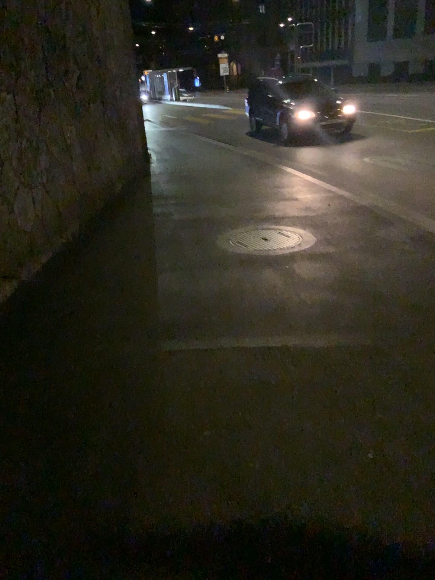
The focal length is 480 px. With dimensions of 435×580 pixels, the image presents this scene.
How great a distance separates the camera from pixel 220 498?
71.5 inches

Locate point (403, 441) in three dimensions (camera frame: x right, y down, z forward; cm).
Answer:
(81, 68, 208)

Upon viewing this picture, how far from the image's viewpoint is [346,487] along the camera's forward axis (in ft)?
6.07

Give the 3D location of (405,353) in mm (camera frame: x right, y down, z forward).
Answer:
(1071, 395, 2732)

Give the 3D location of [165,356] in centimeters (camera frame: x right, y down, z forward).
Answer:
(-30, 43, 285)

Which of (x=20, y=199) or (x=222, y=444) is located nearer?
(x=222, y=444)

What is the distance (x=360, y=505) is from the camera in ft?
5.80

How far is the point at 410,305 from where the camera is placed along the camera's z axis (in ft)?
10.8

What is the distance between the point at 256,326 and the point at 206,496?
4.76ft

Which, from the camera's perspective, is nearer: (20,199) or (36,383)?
(36,383)

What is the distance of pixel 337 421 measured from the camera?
221 centimetres

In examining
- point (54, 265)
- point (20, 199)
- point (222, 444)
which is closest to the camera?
point (222, 444)

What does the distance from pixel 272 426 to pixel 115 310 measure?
1.67 metres

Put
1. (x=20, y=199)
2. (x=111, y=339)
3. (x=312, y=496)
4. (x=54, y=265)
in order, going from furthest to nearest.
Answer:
(x=54, y=265) → (x=20, y=199) → (x=111, y=339) → (x=312, y=496)

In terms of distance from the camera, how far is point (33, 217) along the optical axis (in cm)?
431

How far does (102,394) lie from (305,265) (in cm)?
223

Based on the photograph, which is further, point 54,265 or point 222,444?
point 54,265

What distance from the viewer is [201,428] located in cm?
221

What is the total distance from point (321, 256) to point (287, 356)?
173 centimetres

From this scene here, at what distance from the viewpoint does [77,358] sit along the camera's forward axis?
2852 mm

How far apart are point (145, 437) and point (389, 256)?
2.89 meters

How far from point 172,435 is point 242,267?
2156mm

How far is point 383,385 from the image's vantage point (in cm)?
246
